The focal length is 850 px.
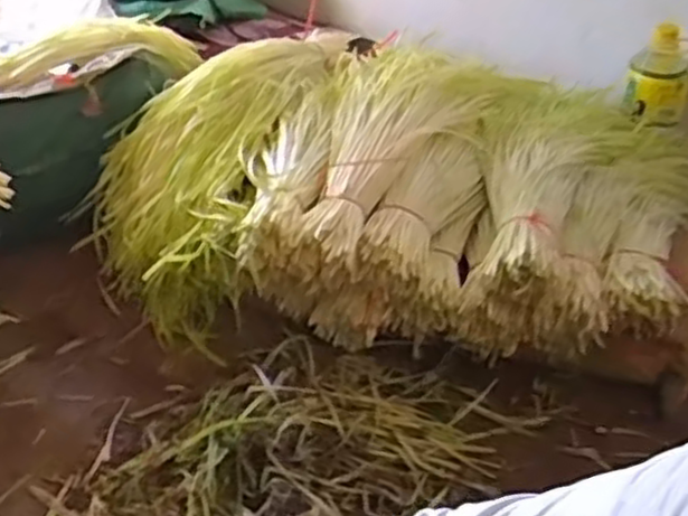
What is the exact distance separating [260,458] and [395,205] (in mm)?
383

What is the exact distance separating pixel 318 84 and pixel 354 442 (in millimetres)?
577

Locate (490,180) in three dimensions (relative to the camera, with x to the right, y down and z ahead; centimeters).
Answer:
(21.0, -11.1, 123.3)

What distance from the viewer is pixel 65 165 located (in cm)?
137.1

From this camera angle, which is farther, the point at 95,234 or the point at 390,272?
the point at 95,234

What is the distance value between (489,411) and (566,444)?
10.4cm

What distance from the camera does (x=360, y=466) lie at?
3.403 feet

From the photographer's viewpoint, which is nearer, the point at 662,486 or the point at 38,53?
the point at 662,486

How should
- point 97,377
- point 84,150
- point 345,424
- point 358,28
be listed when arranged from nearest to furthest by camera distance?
point 345,424, point 97,377, point 84,150, point 358,28

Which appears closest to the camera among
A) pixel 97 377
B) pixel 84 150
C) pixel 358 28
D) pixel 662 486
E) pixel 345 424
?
pixel 662 486

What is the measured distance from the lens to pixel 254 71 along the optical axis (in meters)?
1.306

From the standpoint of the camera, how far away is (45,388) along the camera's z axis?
118.2cm

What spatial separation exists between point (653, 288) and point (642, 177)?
0.291 metres

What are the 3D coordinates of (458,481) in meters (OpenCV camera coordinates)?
(0.136, 0.268, 1.021)

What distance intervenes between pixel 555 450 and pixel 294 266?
40.0 cm

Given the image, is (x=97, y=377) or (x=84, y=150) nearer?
(x=97, y=377)

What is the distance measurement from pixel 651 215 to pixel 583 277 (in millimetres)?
232

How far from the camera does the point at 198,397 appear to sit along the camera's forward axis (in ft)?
3.741

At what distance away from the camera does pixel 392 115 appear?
1.242 metres

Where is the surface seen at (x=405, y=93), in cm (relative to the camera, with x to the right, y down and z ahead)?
(9.4, -25.3, 131.8)

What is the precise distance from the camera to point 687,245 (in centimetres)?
124.4

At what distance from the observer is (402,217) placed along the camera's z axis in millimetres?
1139

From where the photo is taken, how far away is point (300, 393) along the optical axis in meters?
1.087
